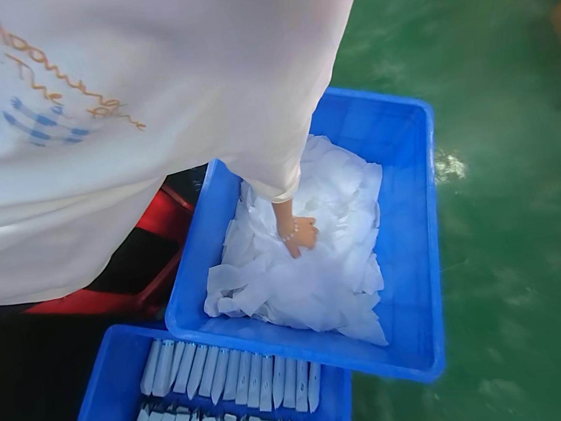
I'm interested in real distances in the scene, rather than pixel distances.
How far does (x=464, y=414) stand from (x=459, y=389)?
2.31 inches

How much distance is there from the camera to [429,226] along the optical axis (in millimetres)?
495

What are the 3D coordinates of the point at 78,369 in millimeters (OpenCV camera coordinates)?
(-998, 785, 1219)

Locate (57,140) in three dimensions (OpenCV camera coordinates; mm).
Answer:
(-143, -45, 158)

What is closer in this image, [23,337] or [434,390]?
[434,390]

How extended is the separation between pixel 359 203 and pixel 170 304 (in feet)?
1.938

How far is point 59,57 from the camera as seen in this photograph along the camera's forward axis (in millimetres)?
117

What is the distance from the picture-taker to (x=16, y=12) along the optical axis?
0.341 ft

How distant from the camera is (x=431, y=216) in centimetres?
50.5

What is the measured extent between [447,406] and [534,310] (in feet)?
1.720

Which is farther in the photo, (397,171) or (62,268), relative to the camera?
(397,171)

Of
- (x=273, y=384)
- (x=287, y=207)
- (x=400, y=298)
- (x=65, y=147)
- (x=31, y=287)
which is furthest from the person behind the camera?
(x=273, y=384)

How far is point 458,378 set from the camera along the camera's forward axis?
2.391 feet

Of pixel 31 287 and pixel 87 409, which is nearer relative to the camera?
pixel 31 287

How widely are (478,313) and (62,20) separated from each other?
107.8 cm

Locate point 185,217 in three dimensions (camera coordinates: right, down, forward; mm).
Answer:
(-276, 20, 714)

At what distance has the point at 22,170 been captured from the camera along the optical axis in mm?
188

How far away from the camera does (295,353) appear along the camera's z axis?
426 mm

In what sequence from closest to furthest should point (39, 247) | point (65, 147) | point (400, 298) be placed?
point (65, 147) → point (39, 247) → point (400, 298)

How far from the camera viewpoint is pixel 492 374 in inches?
28.68

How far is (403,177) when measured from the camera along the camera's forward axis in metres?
0.658

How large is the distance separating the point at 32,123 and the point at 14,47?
4.2 centimetres

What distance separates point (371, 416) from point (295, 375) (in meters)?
0.239
